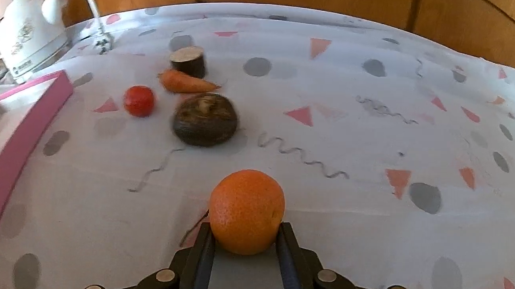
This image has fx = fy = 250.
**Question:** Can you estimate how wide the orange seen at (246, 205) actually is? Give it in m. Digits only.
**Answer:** 0.036

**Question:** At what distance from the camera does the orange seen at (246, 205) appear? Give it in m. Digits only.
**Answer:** 0.109

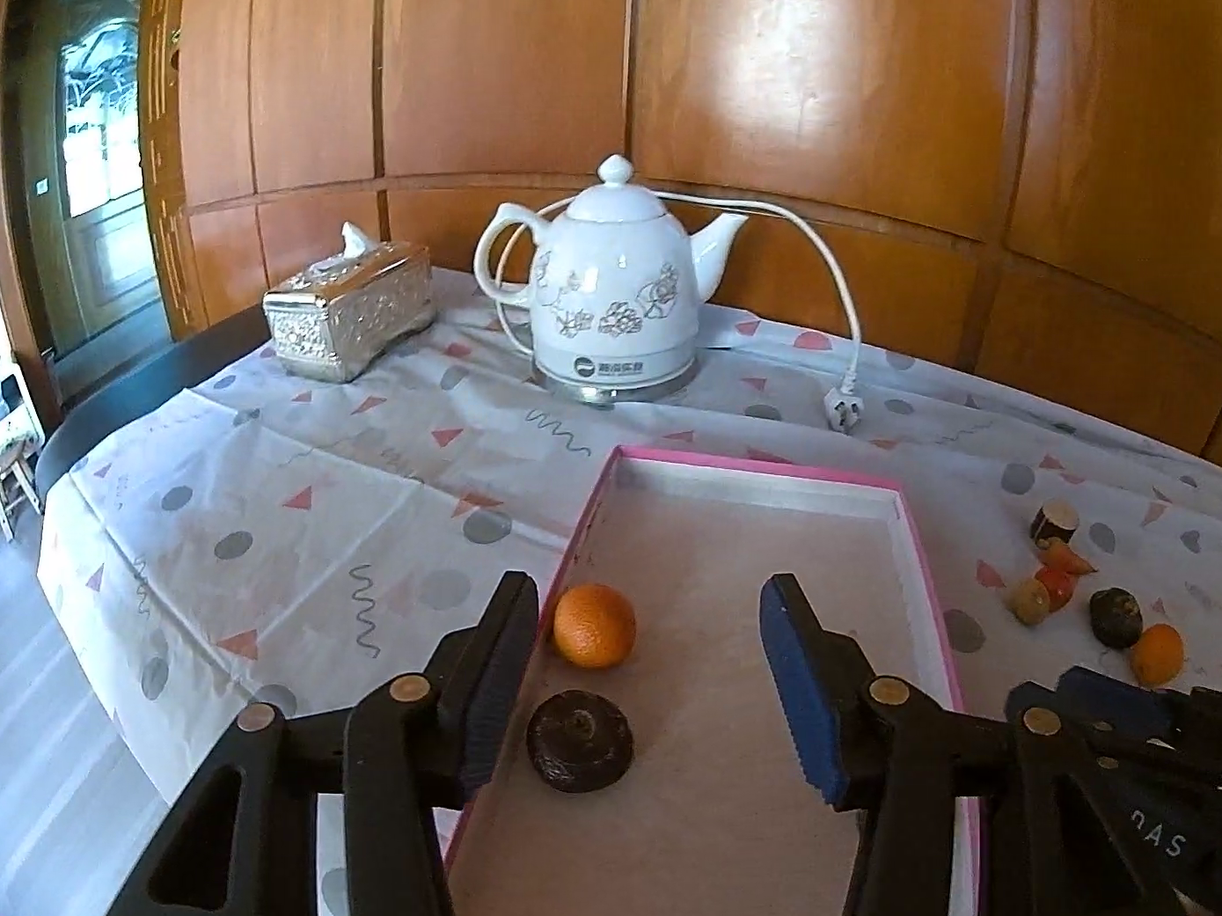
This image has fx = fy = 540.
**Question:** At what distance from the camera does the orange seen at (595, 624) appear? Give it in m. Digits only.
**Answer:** 0.221

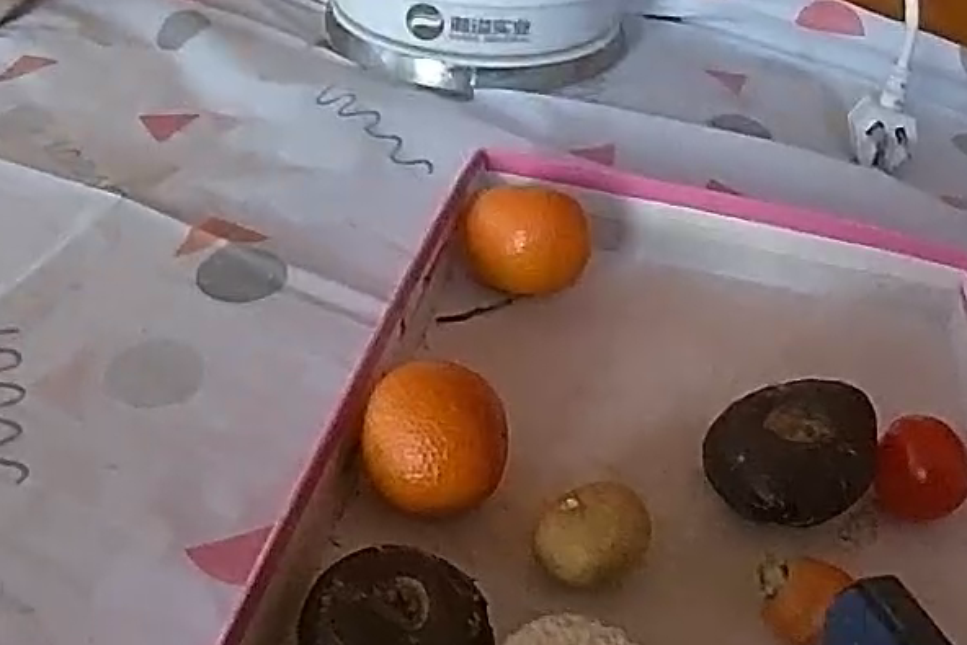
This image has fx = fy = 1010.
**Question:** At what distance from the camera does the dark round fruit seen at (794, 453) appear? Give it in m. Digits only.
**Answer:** 0.244

